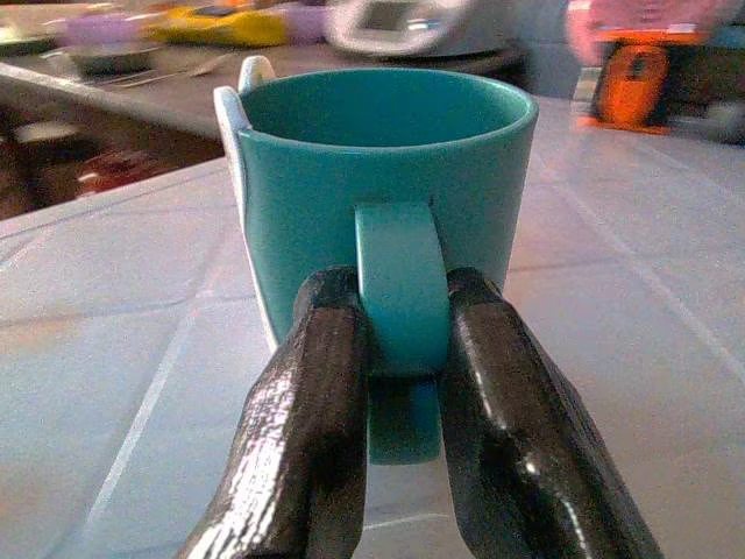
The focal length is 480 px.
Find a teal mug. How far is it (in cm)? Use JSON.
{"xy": [387, 171], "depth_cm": 9.0}
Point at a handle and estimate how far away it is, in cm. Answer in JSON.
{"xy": [399, 255], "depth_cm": 8.3}
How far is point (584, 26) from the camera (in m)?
0.478
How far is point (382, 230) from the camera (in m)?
0.088
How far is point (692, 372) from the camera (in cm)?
17.6
